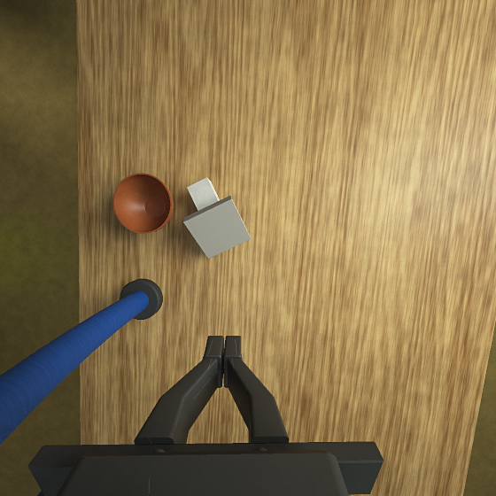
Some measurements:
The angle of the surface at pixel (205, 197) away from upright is 90°.
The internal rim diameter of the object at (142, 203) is 11.1 centimetres.
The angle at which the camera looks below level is 84°.
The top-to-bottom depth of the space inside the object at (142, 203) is 5.2 centimetres.
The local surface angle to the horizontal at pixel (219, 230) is 30°.
